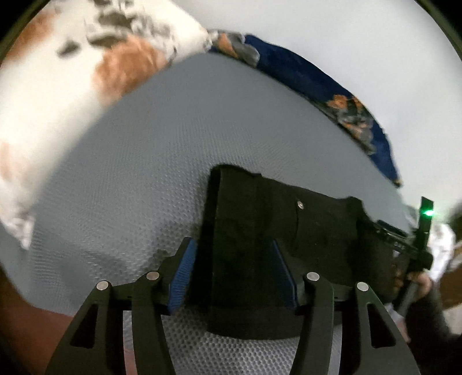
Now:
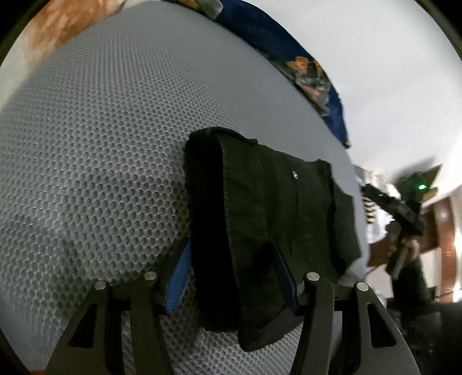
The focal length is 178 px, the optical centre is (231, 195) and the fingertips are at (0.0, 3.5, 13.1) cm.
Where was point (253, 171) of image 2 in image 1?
[249, 195]
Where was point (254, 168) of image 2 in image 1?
[250, 193]
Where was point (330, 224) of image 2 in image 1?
[353, 256]
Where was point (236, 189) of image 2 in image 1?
[227, 207]
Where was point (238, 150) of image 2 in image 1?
[236, 179]
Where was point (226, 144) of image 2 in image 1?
[225, 174]
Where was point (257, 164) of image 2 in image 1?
[254, 191]
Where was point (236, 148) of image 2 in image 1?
[235, 178]
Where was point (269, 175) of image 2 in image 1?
[266, 200]
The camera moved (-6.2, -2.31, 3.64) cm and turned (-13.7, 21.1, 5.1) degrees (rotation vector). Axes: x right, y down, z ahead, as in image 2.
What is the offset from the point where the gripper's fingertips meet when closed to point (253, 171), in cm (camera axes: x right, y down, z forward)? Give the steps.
Match in image 1: (249, 195)
Lens distortion: small
Corrected for the turn = (249, 195) rotated by (13.7, -21.1, -5.1) degrees = (179, 152)
Parallax in x = 179 - 253 = -74 px
Pixels from centre = 179 - 231 = -52 px
Depth = (focal length * move right - pixels from centre * move ahead) / parallax = (178 * (-6.2) - (-52) * 3.64) / (-74) = (-1103.6 - (-189.28)) / (-74) = -914.32 / (-74) = 12.4 cm
Right of the camera = (x - centre x) * depth / focal length = (253 - 231) * 12.4 / 178 = 1.5 cm
Down from the camera = (y - centre y) * depth / focal length = (171 - 195) * 12.4 / 178 = -1.7 cm
Offset = (right, down, depth) - fingertips = (1.5, -1.7, 12.4) - (0.0, 3.5, 13.1) = (1.5, -5.2, -0.7) cm
Between the fingers? no
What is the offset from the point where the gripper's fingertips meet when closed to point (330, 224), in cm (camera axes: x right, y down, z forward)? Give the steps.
Match in image 1: (353, 256)
Lens distortion: too large to triangulate
Depth by eye ≈ 29.0 cm
Right of the camera ≈ 18.3 cm
Down from the camera ≈ 5.4 cm
Offset = (right, down, depth) - fingertips = (18.3, 5.4, 29.0) - (0.0, 3.5, 13.1) = (18.3, 1.9, 15.9) cm
Between the fingers? no
